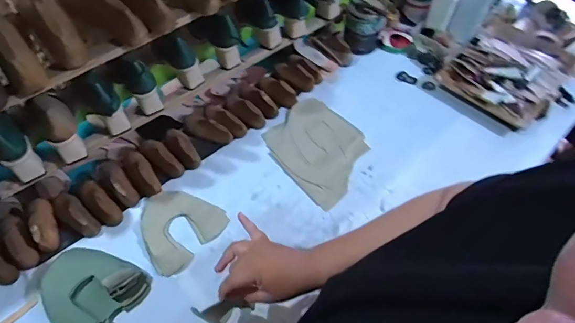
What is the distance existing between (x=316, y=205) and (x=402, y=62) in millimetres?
540

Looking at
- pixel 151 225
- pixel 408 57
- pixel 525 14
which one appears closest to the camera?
pixel 151 225

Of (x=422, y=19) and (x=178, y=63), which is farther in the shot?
(x=422, y=19)

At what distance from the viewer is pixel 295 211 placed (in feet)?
2.703

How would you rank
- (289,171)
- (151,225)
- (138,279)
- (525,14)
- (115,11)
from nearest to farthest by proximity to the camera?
1. (115,11)
2. (138,279)
3. (151,225)
4. (289,171)
5. (525,14)

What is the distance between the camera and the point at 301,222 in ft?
2.648

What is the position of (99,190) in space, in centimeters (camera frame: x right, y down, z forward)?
(-41.1, 6.2, 79.9)

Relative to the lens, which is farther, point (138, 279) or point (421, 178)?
point (421, 178)

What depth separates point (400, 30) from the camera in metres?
1.136

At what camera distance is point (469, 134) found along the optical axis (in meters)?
0.963

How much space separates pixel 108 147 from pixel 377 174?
2.546 ft

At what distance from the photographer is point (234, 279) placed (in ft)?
1.614

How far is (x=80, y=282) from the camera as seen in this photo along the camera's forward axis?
27.82 inches

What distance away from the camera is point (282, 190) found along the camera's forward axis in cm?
85.3

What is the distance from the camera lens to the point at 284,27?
0.975m

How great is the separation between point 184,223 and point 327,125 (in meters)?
0.431

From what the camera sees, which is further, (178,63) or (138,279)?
(178,63)

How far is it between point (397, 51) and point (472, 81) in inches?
9.40

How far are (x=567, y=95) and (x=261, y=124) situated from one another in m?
0.840

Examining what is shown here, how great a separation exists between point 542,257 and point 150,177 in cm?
73.7

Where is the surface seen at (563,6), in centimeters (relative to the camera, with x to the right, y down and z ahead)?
(105.6, -59.3, 139.9)

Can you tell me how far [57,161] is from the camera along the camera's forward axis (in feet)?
2.572

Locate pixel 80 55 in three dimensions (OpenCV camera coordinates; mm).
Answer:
(-355, -181, 626)
